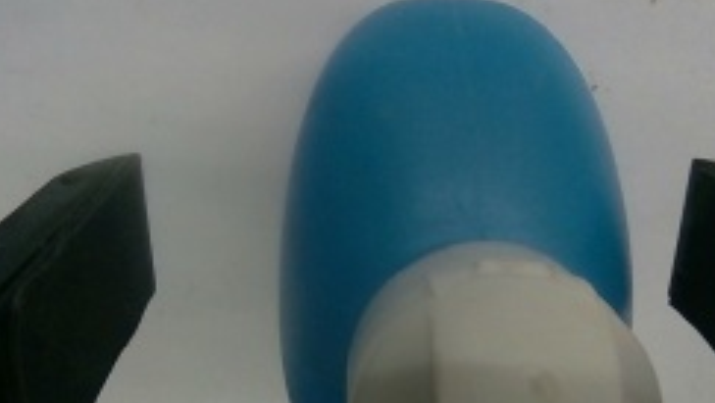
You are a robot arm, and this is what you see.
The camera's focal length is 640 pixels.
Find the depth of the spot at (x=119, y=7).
around 236mm
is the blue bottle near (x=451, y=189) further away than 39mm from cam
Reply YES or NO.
YES
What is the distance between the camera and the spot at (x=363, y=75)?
around 93mm
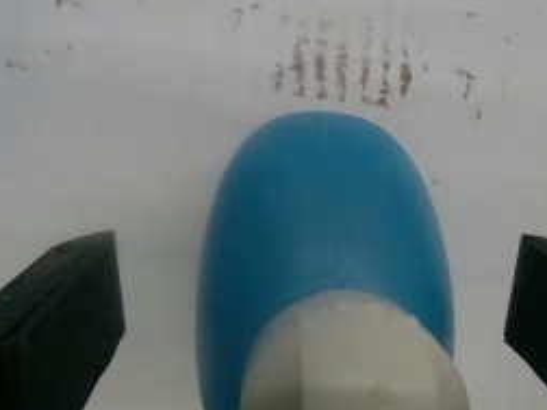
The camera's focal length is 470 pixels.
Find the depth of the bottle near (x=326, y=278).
around 78mm
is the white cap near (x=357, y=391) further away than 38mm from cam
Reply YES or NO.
YES
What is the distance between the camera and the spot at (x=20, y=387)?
around 60mm
